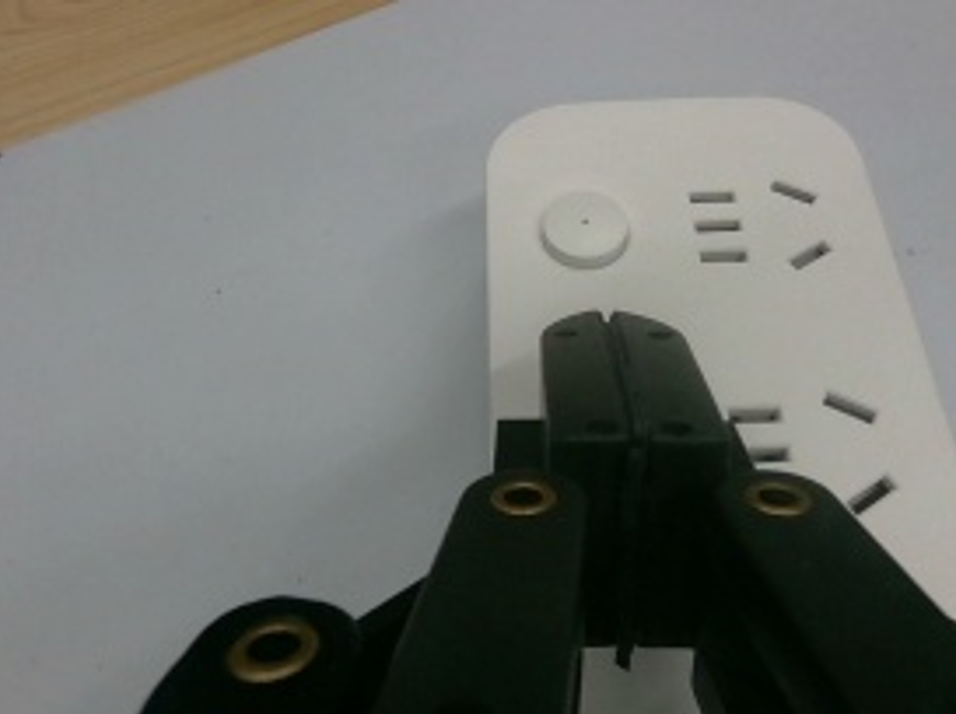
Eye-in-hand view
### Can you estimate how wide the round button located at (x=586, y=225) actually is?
1.4 centimeters.

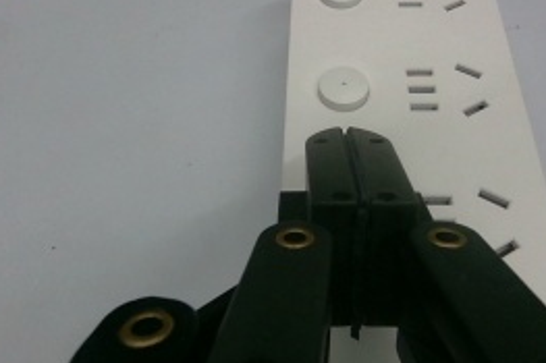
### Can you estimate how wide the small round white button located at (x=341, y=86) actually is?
1.5 centimeters.

